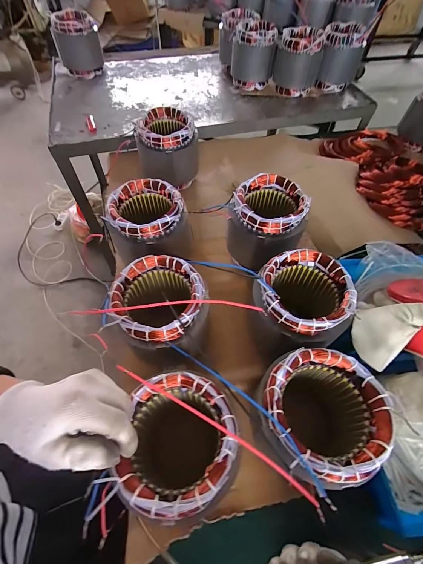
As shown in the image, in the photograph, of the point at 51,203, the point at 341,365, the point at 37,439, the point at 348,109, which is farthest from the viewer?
the point at 51,203

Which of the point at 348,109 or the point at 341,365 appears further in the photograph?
the point at 348,109

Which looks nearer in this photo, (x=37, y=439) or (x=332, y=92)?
(x=37, y=439)

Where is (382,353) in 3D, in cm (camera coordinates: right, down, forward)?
(25.4, 10.5, 39.9)

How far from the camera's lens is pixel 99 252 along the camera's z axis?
1721 millimetres

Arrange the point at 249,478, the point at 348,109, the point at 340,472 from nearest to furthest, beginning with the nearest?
the point at 340,472 < the point at 249,478 < the point at 348,109

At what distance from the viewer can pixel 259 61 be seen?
102.3cm

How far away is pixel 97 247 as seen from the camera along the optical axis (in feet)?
5.653

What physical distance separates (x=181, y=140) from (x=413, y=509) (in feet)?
2.625

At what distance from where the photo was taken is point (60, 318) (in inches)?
54.44

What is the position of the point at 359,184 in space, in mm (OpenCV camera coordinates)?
(409, -269, 744)

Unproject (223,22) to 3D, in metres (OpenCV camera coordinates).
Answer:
(0.050, -1.054, 1.090)

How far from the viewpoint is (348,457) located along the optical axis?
1.005ft

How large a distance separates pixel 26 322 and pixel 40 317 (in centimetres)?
6.5

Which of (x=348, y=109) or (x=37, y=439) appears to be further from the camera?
(x=348, y=109)

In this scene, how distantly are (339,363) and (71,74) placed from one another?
1.375m

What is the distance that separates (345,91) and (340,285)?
3.494ft

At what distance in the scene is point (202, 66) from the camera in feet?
3.987

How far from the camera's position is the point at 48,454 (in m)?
0.214

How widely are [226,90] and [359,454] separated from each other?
1.254 meters

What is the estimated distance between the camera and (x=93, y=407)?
222mm

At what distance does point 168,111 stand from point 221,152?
9.31 inches

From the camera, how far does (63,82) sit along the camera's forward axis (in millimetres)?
1080
